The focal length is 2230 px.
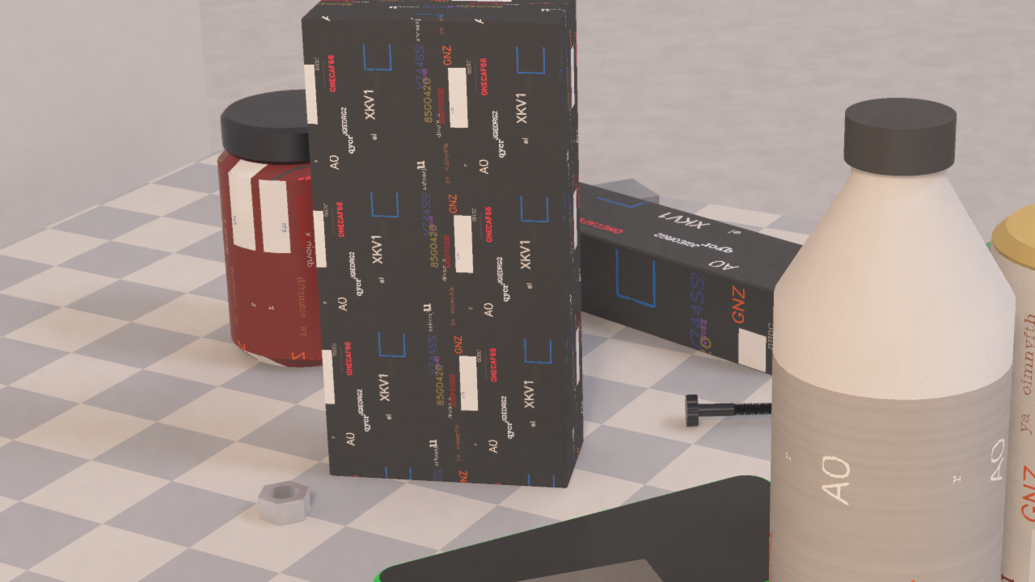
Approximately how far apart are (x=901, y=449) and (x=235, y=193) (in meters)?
0.354

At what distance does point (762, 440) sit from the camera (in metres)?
0.822

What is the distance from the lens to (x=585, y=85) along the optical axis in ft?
11.937

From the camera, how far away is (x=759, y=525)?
29.16 inches

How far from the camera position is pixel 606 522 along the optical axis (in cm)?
74.6

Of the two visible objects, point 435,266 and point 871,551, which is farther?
point 435,266

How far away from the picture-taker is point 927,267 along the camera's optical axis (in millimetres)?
597

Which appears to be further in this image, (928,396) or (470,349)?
(470,349)

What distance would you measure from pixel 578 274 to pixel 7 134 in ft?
1.361

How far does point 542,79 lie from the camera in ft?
2.413

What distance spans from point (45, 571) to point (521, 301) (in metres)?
0.184

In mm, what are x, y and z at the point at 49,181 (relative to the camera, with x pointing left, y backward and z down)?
(237, -1131, -56)

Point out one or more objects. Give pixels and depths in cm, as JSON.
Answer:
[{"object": "box", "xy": [447, 237], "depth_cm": 76.2}, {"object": "bolt", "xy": [720, 410], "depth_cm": 83.2}]

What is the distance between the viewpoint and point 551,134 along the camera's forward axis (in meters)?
0.742

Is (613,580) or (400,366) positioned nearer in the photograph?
(613,580)

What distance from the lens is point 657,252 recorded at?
0.907 meters

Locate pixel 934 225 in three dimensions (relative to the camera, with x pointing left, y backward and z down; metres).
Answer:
(-0.112, -0.600, -0.018)
